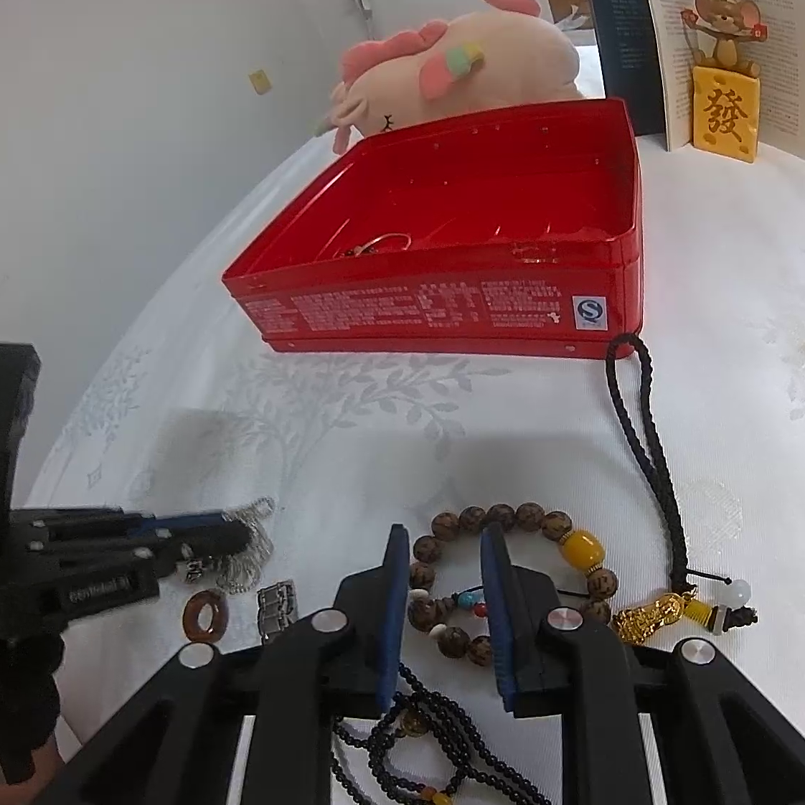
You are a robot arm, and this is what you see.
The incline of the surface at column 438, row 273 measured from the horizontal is 89°.
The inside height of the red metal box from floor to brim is 65 mm.
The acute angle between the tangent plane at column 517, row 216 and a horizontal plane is 0°.
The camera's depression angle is 45°.
